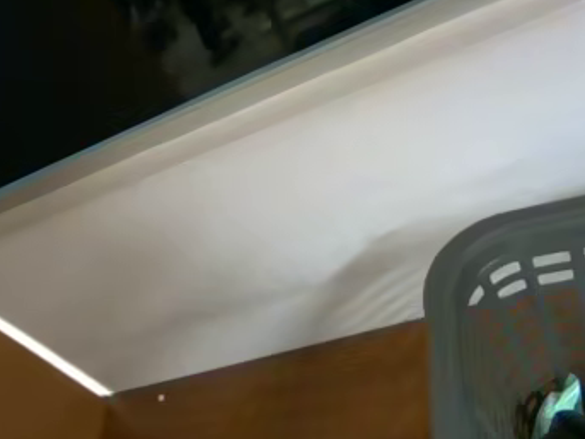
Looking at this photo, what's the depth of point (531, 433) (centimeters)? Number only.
50.3
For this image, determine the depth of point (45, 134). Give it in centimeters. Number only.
67.4
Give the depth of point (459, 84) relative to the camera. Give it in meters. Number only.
0.503
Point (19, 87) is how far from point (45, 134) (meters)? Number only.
0.063
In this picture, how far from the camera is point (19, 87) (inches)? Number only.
24.9
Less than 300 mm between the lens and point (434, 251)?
No
